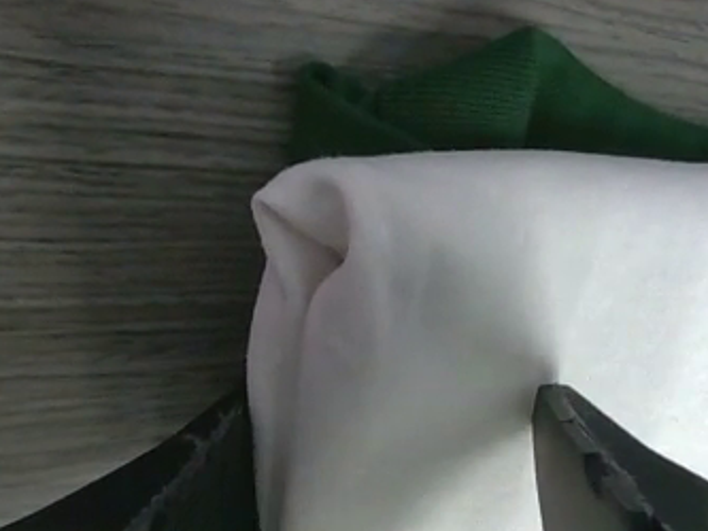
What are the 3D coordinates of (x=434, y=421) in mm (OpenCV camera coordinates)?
(13, 25, 134)

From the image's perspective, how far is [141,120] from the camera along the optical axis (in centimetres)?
12.8

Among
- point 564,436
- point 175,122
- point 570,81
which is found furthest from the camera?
point 570,81

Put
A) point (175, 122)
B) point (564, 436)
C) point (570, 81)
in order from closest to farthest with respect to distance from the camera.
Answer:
point (564, 436)
point (175, 122)
point (570, 81)

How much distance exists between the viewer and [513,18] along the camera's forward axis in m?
0.15

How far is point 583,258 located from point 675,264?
0.075ft

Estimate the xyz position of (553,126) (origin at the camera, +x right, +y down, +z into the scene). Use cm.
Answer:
(3.8, -2.6, 15.5)

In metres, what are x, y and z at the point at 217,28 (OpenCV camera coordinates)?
(-0.020, -0.035, 0.128)

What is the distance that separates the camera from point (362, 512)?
0.13 metres

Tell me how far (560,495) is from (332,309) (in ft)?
0.14

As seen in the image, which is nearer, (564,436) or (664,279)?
(564,436)

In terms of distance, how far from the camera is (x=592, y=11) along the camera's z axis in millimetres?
153

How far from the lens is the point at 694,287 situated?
0.15 meters

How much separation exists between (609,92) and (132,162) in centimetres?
8.9

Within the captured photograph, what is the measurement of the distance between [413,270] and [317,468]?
0.03m

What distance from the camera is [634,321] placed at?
14.7 cm

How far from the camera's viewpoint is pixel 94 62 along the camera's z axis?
0.12 m

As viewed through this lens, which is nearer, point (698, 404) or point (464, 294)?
point (464, 294)

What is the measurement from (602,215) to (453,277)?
0.03m

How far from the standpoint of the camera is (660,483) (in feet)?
0.29

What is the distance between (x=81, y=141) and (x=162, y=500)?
0.06 m

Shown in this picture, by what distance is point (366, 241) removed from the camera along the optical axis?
119mm
